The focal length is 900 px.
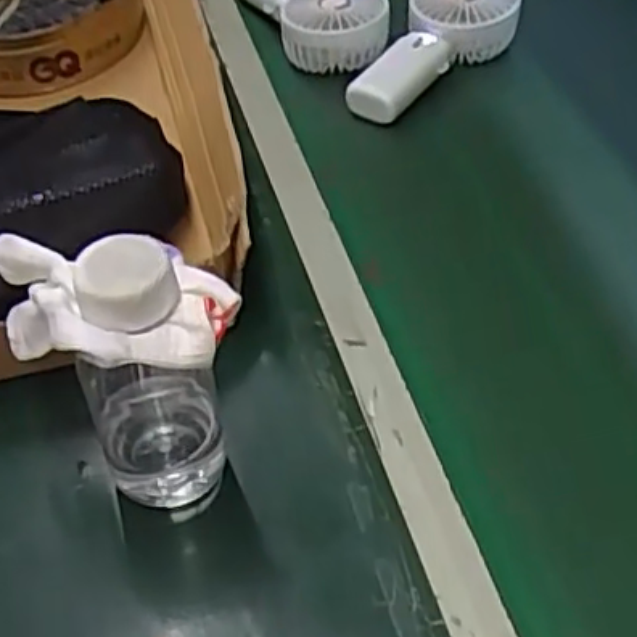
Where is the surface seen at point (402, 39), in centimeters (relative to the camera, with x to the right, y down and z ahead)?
(6.5, -21.8, 75.8)

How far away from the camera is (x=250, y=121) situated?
718mm

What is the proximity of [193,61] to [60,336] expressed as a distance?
43.6 cm

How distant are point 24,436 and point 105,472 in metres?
0.057

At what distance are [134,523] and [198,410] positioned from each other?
0.227 ft

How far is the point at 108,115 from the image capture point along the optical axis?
0.621m

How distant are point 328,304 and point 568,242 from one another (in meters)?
0.216

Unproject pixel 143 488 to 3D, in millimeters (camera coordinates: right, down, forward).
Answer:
(-92, 89, 464)

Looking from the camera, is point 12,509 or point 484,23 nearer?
point 12,509

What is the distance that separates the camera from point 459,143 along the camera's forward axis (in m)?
0.744

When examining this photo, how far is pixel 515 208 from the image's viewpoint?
0.716 metres

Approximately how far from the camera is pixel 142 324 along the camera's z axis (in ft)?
1.241

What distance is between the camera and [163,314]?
38.3 centimetres

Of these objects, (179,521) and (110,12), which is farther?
(110,12)

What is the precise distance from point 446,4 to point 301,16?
0.117m

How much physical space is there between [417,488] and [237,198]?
207 mm

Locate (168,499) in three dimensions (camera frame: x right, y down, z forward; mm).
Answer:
(-79, 95, 463)

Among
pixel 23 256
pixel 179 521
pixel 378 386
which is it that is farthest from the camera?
pixel 378 386

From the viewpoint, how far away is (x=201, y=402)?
475 mm

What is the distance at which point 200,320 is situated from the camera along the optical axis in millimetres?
382

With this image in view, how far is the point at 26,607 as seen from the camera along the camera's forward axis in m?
0.426

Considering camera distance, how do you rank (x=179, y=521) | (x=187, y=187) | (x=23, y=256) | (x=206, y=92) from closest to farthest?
(x=23, y=256) → (x=179, y=521) → (x=187, y=187) → (x=206, y=92)

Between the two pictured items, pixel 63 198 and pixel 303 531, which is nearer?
pixel 303 531
